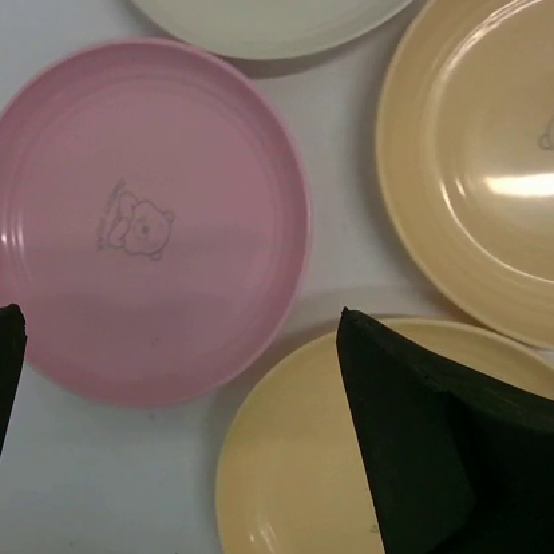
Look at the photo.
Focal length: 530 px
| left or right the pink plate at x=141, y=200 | left |
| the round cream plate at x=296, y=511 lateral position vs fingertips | right by 5.6cm |
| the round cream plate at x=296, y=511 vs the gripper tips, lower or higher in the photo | lower |
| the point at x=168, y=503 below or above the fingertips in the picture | below |
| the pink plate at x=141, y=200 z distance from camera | 30.2cm |
